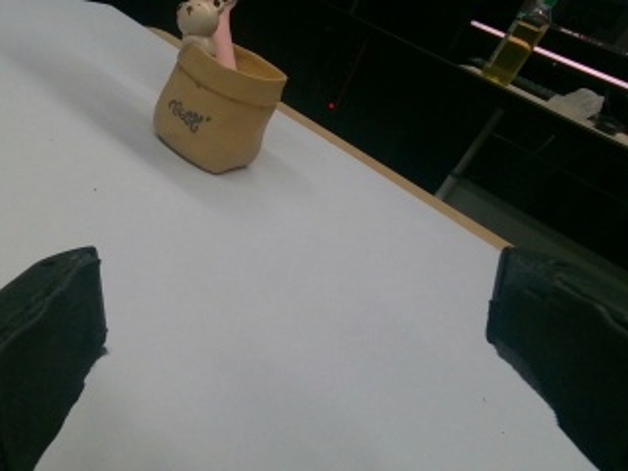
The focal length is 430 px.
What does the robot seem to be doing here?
Possibly approaching something on the table, with its gripper open and empty.

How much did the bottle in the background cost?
Can't tell from the photo.

What depth does the camera see the yellowish bottle seen at column 519, row 38 at? Answer in m.
approximately 1.085 m

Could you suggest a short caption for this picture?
Open gripper over a white table with a tan pot

Wider than 0.04 m? I mean the small tan cup seen at column 218, row 108. (Y/N)
Y

